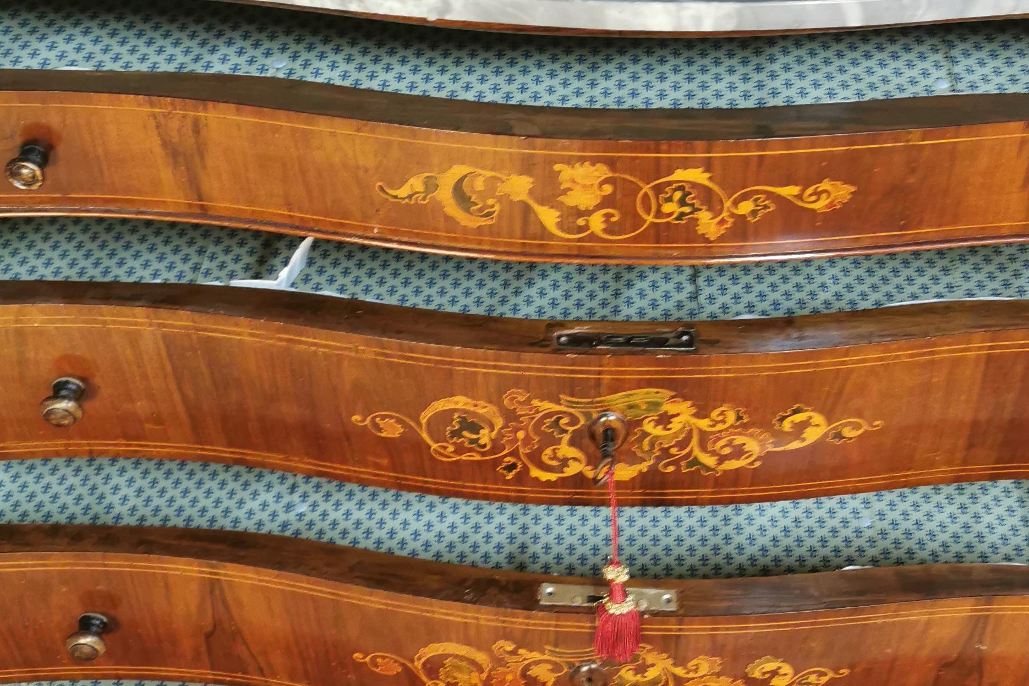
the brass lock plate located at x=600, y=593 major axis length: 10 cm.
